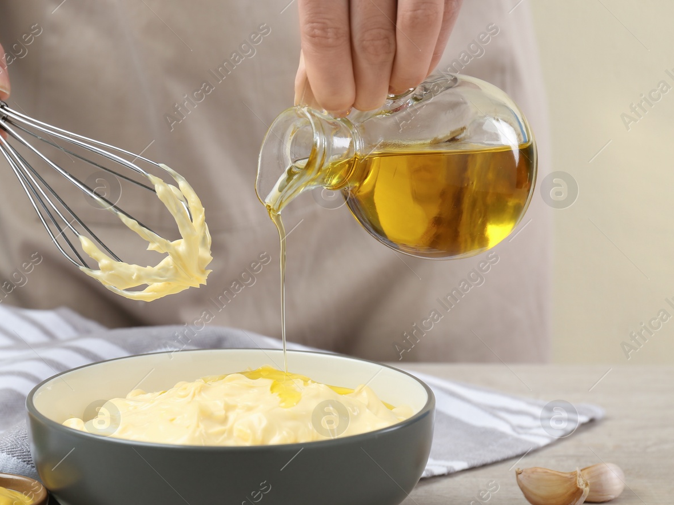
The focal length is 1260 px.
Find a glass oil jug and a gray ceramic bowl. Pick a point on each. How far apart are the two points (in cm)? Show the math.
Glass oil jug: at (411, 166), depth ~ 55.4 cm
Gray ceramic bowl: at (227, 481), depth ~ 46.6 cm
Gap in the image plane ~ 15.0 cm
Depth gap = 55.4 - 46.6 = 8.8 cm
Total distance = sqrt(gap in the image plane**2 + depth gap**2) = sqrt(15.0**2 + 8.8**2) = 17.4 cm
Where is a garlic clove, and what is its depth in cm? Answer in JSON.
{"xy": [553, 490], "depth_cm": 56.8}
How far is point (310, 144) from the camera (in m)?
0.557
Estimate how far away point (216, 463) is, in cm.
46.6
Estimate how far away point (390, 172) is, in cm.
56.2
